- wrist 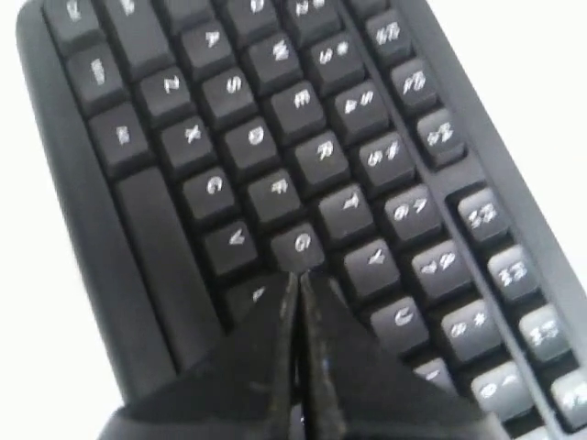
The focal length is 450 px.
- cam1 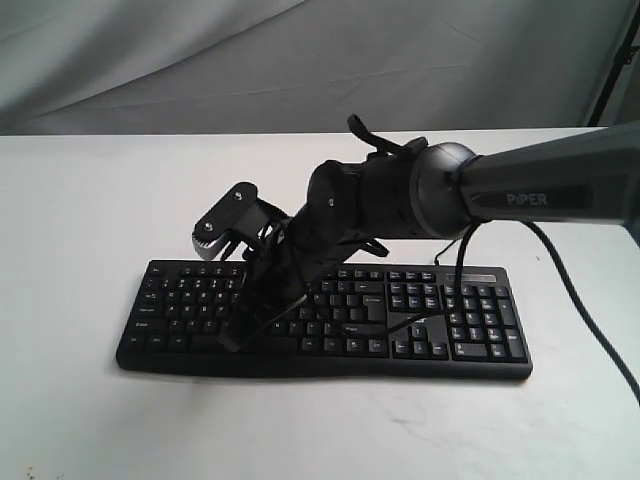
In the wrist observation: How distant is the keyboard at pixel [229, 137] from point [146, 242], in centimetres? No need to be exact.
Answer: 4 cm
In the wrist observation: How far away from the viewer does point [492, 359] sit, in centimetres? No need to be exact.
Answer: 14 cm
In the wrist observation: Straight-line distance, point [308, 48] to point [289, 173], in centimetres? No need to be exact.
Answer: 4 cm
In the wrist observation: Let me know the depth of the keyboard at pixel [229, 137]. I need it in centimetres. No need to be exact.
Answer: 15 cm
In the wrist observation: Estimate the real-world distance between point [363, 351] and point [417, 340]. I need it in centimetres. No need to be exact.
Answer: 7 cm
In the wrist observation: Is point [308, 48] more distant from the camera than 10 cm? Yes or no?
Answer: yes
